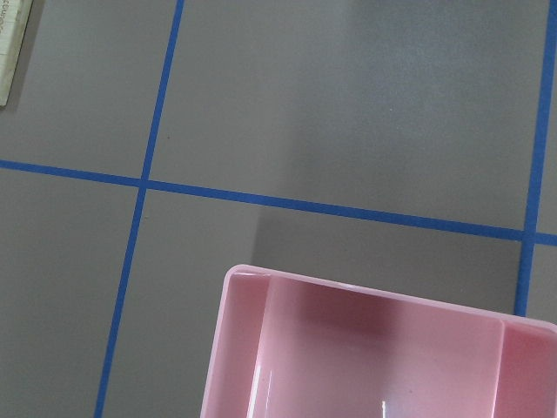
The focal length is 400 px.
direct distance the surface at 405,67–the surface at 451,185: 13 cm.
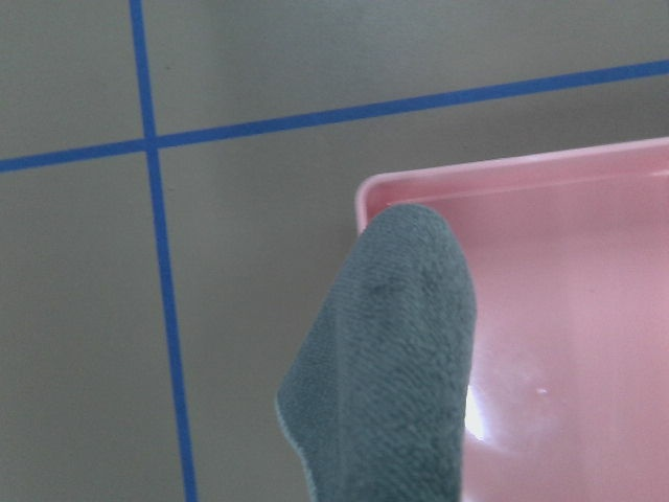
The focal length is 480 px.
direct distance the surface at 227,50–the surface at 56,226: 20 cm.
